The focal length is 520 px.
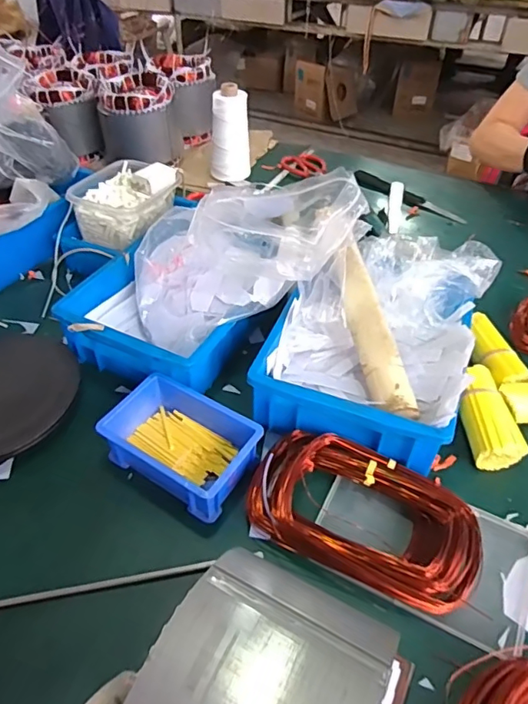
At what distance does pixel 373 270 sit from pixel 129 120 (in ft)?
2.080

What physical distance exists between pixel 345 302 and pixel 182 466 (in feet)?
0.829

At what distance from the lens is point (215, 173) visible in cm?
104.9

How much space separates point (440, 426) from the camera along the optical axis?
19.08 inches

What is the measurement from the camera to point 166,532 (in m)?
0.509

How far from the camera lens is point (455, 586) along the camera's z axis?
0.452 m

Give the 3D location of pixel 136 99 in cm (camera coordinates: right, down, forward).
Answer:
(-24.1, -47.7, 94.9)

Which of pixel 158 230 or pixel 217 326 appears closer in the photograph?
pixel 217 326

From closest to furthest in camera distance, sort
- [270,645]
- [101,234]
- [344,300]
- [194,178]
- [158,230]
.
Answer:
[270,645], [344,300], [158,230], [101,234], [194,178]

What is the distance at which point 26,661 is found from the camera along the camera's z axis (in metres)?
0.427

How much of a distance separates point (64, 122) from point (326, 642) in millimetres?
1080

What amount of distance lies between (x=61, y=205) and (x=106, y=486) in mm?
458

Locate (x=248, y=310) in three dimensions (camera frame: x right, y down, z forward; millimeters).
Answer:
(-19, -49, 595)

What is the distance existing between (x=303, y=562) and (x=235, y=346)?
27.0cm

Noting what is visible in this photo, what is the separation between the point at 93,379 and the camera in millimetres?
610

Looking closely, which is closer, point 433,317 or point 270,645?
point 270,645

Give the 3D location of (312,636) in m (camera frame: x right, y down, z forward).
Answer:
(0.023, 0.138, 0.260)

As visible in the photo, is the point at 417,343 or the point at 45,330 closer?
the point at 417,343

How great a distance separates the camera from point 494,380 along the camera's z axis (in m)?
0.598

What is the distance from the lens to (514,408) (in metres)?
0.574

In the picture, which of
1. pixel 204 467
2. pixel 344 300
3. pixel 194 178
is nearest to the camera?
pixel 204 467

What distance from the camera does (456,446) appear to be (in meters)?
0.570

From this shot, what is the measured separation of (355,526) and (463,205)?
706mm
